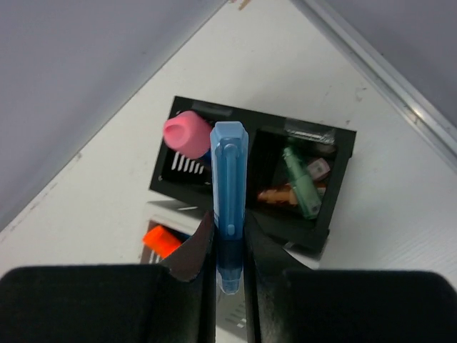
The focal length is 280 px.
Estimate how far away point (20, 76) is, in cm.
39.5
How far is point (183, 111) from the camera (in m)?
0.297
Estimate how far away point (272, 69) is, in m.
0.402
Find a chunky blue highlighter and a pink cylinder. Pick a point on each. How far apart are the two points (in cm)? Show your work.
Chunky blue highlighter: at (228, 178), depth ≈ 10.3 cm
Pink cylinder: at (186, 132), depth ≈ 26.8 cm
Gap across the image ≈ 6.1 cm
Depth gap = 26.8 - 10.3 = 16.5 cm
Straight-line distance = √(gap across the image² + depth gap²) = √(6.1² + 16.5²) = 17.6 cm
